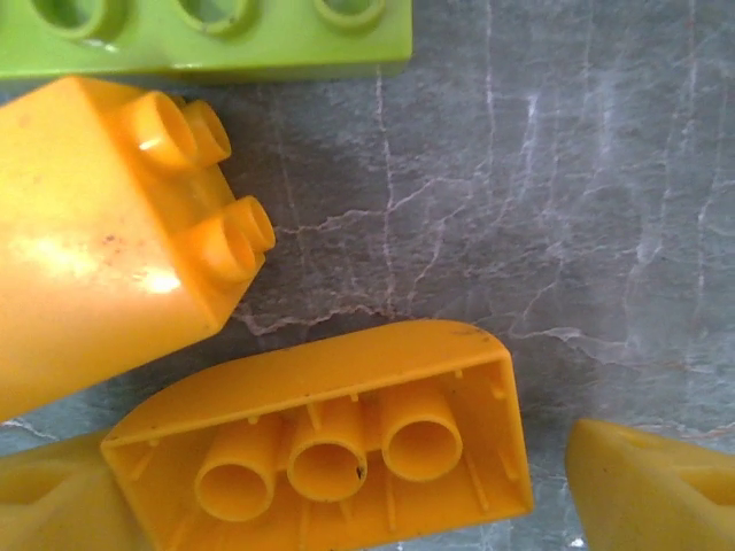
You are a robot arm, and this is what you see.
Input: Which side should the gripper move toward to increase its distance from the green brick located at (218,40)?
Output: right
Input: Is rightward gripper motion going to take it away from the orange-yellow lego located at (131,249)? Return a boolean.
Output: True
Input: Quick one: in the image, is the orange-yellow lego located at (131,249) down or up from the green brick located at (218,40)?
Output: down
